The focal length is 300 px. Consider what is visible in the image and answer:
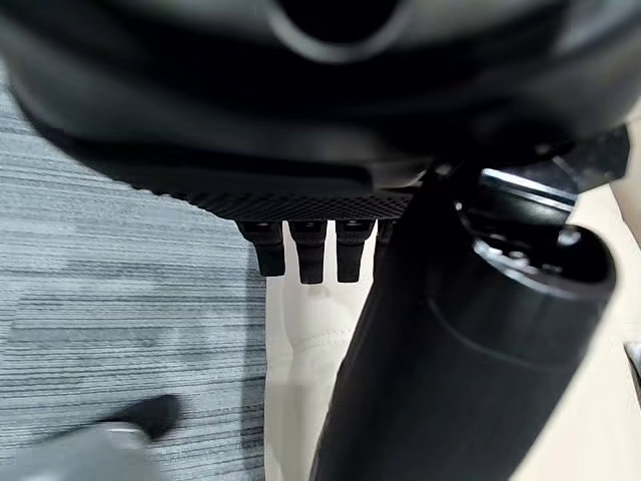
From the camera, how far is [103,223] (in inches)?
23.09

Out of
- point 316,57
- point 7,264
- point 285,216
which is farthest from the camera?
point 7,264

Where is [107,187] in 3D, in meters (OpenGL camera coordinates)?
(-0.453, 0.128, -0.605)

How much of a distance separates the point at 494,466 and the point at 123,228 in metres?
0.702

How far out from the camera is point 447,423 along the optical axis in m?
0.062

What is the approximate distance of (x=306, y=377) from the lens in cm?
25.1

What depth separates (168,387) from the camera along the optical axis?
1.837ft

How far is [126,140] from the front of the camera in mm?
55

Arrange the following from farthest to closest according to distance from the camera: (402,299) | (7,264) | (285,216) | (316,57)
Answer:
(7,264) → (285,216) → (402,299) → (316,57)

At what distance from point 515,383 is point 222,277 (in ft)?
2.144

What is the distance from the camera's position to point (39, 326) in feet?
1.678

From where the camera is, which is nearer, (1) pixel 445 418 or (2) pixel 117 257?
(1) pixel 445 418

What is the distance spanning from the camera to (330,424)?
8.7 centimetres

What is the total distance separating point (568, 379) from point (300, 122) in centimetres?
7.1

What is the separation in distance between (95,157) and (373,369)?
7.3cm

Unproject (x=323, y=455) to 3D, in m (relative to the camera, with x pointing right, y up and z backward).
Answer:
(-0.004, -0.060, -0.090)

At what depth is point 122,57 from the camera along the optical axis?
0.154ft

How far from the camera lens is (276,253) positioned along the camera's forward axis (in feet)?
0.486

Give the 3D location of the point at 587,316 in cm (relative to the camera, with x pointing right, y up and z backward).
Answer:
(4.4, -1.1, -5.2)

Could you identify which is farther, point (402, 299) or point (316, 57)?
point (402, 299)

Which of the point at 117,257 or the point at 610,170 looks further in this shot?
the point at 117,257

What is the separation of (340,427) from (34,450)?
66.9 centimetres

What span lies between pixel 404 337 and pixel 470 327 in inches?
0.56
